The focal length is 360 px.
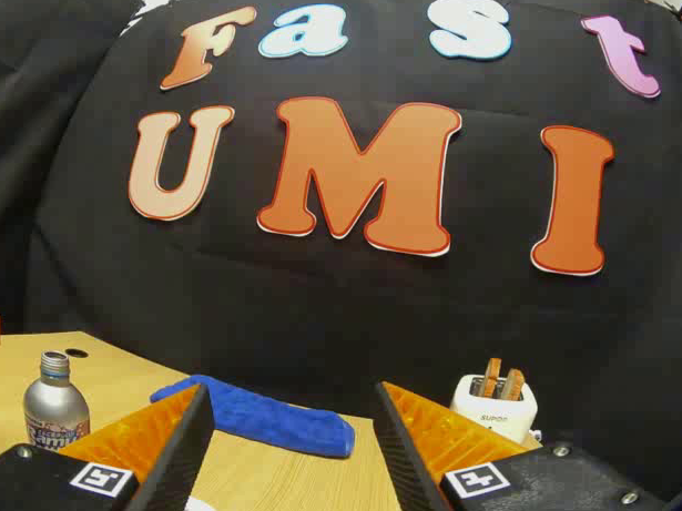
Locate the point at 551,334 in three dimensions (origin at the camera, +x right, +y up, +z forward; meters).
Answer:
(0.373, -0.159, 0.530)

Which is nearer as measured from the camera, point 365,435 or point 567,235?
point 567,235

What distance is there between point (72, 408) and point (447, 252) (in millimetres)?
568

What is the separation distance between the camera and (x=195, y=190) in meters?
0.72

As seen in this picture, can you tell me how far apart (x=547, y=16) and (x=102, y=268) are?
1340mm

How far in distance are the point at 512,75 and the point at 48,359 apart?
84.8cm

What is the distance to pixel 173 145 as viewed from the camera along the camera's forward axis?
29.81 inches

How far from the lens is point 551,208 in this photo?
1.723 ft

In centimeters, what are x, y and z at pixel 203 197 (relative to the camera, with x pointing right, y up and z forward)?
(-29.6, 14.1, 71.5)

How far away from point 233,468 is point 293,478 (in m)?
0.08

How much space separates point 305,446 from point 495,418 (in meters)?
0.29

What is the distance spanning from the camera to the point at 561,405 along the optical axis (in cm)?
52.1

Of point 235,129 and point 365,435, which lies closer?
point 365,435

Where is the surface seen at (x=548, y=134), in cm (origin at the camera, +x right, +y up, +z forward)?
(38.4, 23.5, 52.7)

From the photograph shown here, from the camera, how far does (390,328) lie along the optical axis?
0.61 meters

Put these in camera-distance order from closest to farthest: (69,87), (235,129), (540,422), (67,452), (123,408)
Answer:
(67,452) < (123,408) < (540,422) < (235,129) < (69,87)

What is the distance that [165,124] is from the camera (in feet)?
2.54

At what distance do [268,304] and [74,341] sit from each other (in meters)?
0.53

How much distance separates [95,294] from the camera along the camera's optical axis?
769 millimetres

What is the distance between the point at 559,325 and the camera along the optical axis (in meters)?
0.53

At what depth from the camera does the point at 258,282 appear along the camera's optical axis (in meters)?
0.67

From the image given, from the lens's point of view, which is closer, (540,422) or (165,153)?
(540,422)

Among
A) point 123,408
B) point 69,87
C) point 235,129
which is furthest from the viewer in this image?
point 69,87
